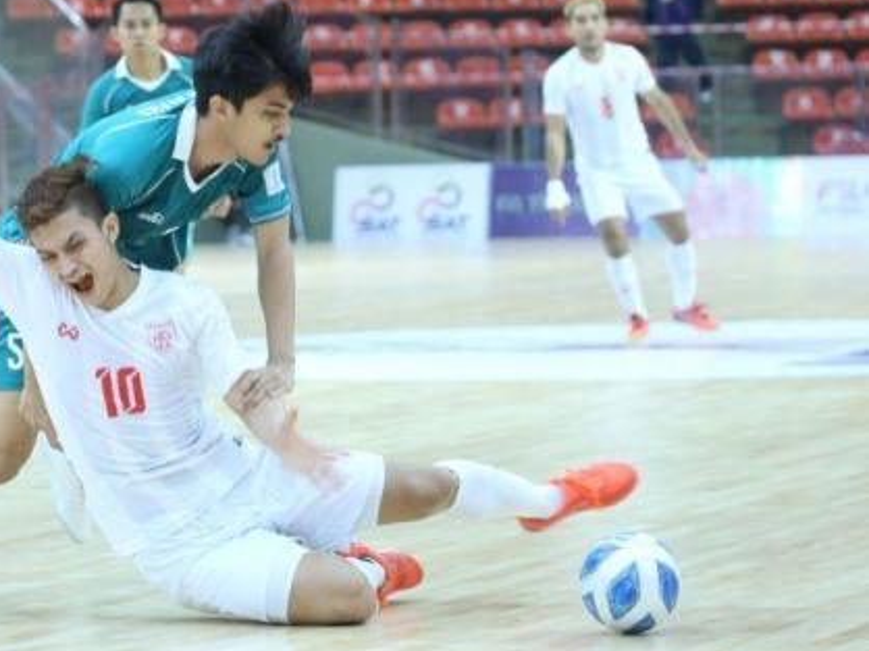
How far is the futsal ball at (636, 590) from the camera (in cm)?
723.8
